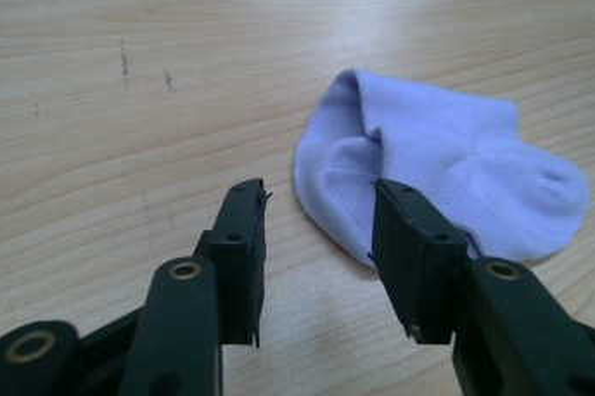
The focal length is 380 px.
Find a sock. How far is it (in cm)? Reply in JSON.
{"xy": [424, 135], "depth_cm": 15.1}
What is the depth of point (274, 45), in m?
0.212
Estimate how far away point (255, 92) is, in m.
0.192
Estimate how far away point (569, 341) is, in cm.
5.2
